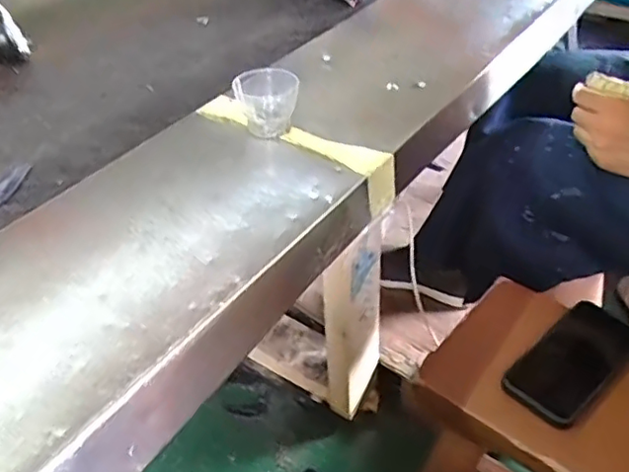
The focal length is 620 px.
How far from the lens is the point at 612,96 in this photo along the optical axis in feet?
2.29

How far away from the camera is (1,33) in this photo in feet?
2.59

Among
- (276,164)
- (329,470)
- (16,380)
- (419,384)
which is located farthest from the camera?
(329,470)

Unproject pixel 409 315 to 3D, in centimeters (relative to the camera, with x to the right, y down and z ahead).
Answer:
(17.3, 14.5, 113.0)

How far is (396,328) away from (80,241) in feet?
2.38

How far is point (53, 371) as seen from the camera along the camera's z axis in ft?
1.37

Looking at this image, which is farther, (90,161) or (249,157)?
(90,161)

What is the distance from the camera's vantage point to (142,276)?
1.584 ft

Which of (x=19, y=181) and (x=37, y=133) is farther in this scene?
(x=37, y=133)

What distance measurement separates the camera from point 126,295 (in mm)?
471

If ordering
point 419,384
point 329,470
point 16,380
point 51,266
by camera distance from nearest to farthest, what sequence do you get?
1. point 16,380
2. point 51,266
3. point 419,384
4. point 329,470

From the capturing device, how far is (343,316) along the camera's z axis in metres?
0.94

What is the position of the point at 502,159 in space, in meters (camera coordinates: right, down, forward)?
(0.236, -0.096, 0.779)

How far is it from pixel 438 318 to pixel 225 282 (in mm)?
749

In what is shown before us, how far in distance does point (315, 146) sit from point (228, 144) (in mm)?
87

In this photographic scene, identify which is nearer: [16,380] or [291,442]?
[16,380]

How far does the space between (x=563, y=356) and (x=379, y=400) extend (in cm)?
40.7

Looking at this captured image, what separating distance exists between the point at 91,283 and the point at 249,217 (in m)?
0.14

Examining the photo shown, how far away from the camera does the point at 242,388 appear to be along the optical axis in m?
1.21

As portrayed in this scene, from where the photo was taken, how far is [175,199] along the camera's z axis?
54.1cm

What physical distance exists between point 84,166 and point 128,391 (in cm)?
33.6

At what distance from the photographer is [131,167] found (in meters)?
0.58

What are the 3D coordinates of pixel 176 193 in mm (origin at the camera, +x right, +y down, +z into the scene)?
(-123, -38, 548)
